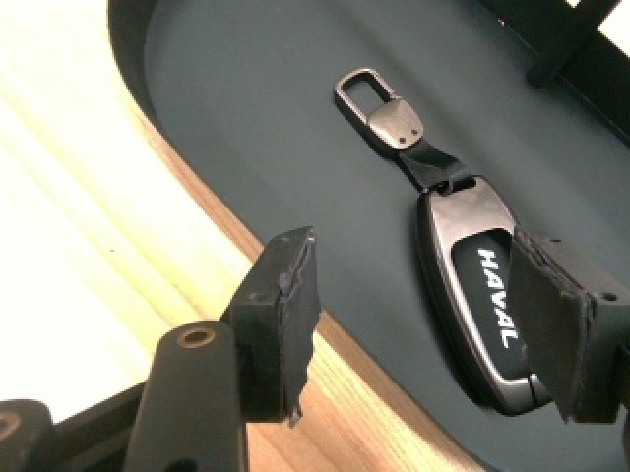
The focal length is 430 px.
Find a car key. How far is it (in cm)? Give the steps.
Position in the image: (465, 221)
Edges: (395, 93), (539, 406)
Span in the image = √((539 - 395)² + (406 - 93)²) = 345 px
Actual span ≈ 13.7 cm
Distance from the camera = focal length × actual span / span in the image = 430 × 13.7 / 345 = 17.1 cm
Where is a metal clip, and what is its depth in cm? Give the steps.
Position in the image: (394, 128)
Edges: (344, 77), (413, 145)
Span in the image = √((413 - 344)² + (145 - 77)²) = 97 px
Actual span ≈ 4.3 cm
Distance from the camera = focal length × actual span / span in the image = 430 × 4.3 / 97 = 19.1 cm
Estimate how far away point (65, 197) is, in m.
0.162
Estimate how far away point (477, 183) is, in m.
0.172
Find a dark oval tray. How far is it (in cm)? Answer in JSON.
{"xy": [235, 63], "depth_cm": 18.4}
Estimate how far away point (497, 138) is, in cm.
18.8
